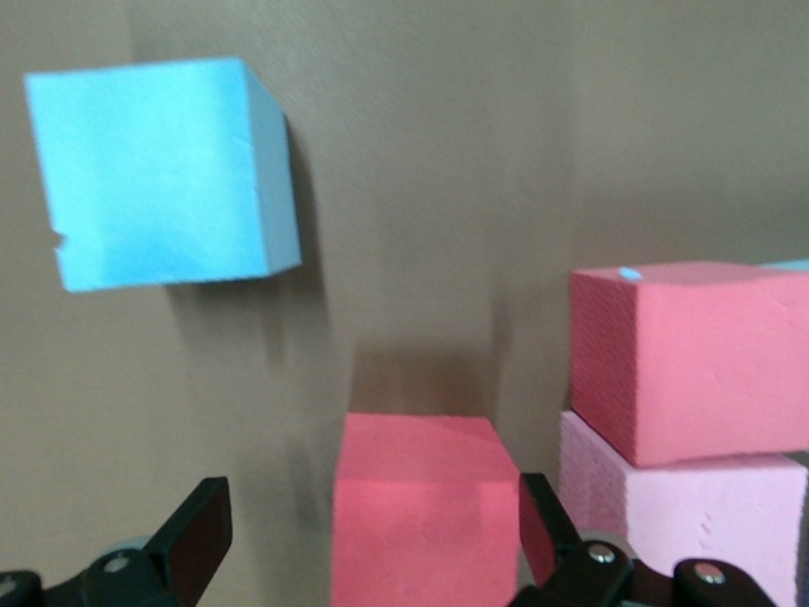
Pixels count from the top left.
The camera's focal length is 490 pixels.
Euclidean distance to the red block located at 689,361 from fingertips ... 10.9 centimetres.
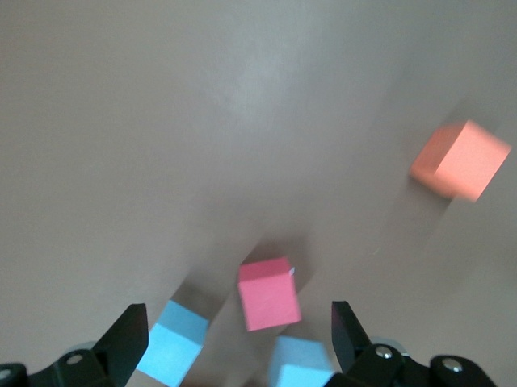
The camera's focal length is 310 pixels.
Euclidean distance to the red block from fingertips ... 19.3 centimetres.
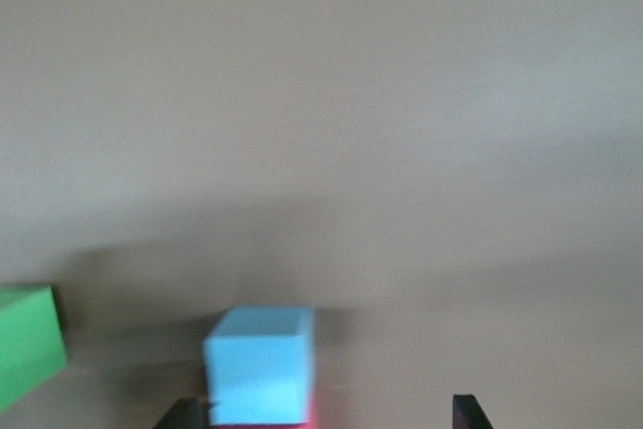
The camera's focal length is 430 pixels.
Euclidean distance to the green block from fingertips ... 24.9 centimetres.
